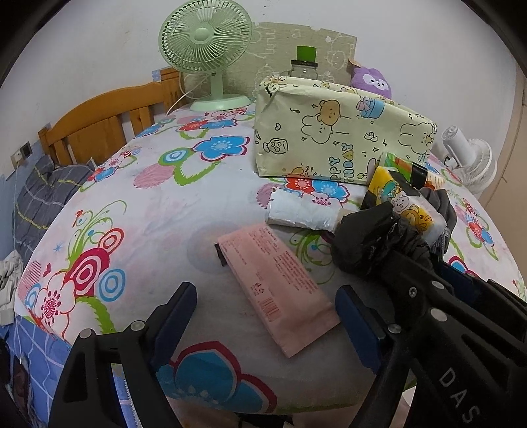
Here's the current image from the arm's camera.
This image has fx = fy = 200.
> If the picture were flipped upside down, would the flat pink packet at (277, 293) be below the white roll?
no
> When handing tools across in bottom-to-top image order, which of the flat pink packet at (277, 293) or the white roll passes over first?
the flat pink packet
